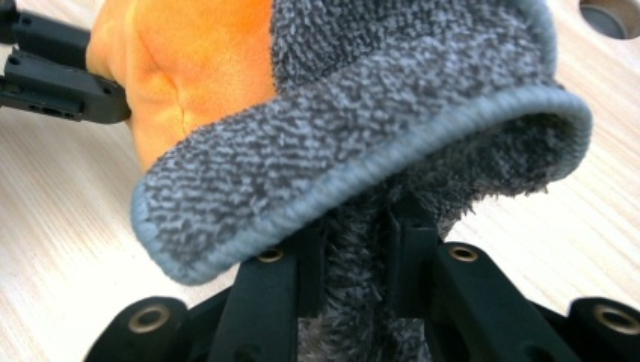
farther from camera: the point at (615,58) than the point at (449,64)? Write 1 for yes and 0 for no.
1
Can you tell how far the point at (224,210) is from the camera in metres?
~0.069 meters
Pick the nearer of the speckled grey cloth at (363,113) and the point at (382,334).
the speckled grey cloth at (363,113)
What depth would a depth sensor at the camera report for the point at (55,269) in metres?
~0.169 meters
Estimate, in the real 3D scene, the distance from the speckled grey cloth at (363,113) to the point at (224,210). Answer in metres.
~0.035 meters
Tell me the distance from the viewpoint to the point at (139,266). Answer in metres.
~0.171 meters
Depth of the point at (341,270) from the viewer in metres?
~0.085 meters
